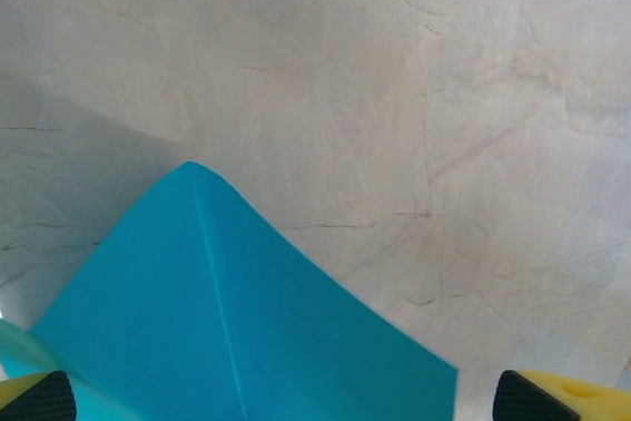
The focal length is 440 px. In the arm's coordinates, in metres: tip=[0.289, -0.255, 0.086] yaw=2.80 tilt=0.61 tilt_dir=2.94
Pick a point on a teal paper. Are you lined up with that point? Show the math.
Teal paper: pixel (229, 371)
Going straight down, the gripper lands at: (168, 279)
Gap right in the image ≈ 0.018 m
Gap up in the image ≈ -0.042 m
Image right, in the arm's axes = (cos(yaw), sin(yaw)) = (cos(2.80), sin(2.80)) = (-0.942, 0.335)
Image up, in the arm's axes = (-sin(yaw), cos(yaw)) = (-0.335, -0.942)
Move = gap right × image right + gap up × image up = 0.018 × (-0.942, 0.335) + (-0.042) × (-0.335, -0.942) = (-0.003, 0.046) m
New position = tip + move = (0.289, -0.255) + (-0.003, 0.046) = (0.286, -0.209) m
Length of the move = √((-0.003)² + 0.046²) = 0.046 m
Lined up (within 0.02 m)? 0.046 ≥ 0.02, so no
